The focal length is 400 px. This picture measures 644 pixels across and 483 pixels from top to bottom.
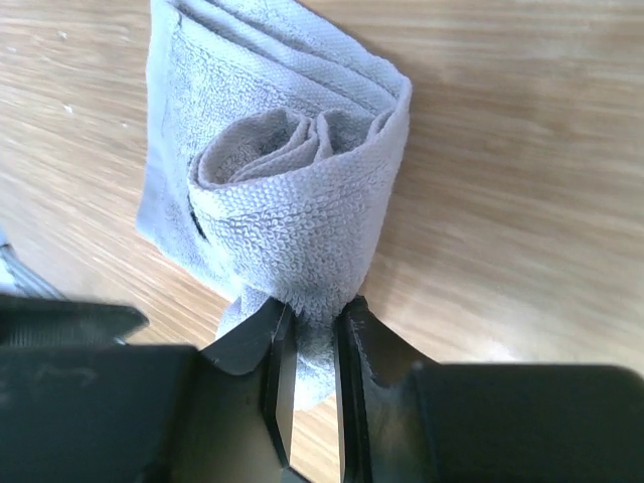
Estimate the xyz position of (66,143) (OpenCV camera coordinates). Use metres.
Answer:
(-0.191, -0.073, 0.290)

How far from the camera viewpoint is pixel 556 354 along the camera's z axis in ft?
0.446

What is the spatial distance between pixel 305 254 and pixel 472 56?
7.2 centimetres

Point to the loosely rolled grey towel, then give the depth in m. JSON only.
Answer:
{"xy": [302, 211], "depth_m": 0.098}

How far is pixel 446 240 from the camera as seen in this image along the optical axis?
141 mm

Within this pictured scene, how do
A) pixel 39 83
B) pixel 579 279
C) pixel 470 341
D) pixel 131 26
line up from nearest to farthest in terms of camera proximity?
1. pixel 579 279
2. pixel 470 341
3. pixel 131 26
4. pixel 39 83

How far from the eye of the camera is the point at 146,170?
0.219 metres

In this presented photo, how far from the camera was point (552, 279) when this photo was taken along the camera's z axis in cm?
12.5

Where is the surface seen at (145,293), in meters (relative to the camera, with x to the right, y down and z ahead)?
(-0.152, 0.044, 0.334)

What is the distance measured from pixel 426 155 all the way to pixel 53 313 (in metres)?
0.147

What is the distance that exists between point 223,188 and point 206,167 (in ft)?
0.059

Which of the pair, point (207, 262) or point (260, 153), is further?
point (207, 262)

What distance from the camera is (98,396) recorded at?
0.032 metres

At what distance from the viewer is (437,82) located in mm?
118

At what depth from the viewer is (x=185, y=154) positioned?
0.620ft

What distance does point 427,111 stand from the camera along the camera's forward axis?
4.89 inches

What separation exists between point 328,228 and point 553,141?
2.63 inches

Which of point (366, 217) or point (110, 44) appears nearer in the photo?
point (366, 217)
